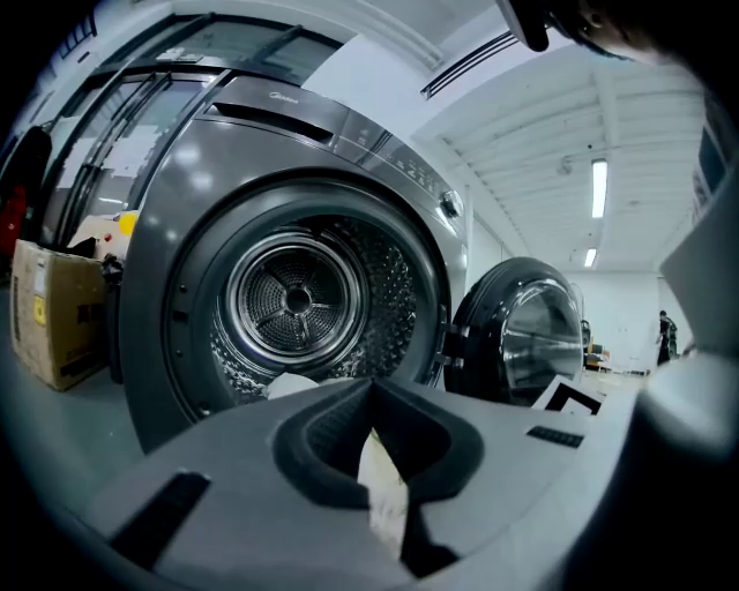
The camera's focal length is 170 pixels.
**How far apart are pixel <531, 279> and pixel <440, 321> in real space, point to point?
A) 23.4 cm B) 11.2 cm**
A)

**Need the closer of pixel <355, 142> and pixel <531, 279> to the camera.
A) pixel <531, 279> B) pixel <355, 142>**
B)

**camera to pixel <456, 307> distance pls
A) 37.6 cm B) 19.9 cm**
A)

**Can you tell how far pixel <440, 321> is from the camera?
A) 17.6 cm B) 8.7 cm C) 35.5 cm**
C)

**At what distance from the camera does pixel <289, 322> appear?
A) 90.5 cm B) 62.6 cm C) 130.8 cm**
B)

**Range to pixel <300, 308>?
A) 175.0 cm B) 64.8 cm C) 106.5 cm**
B)

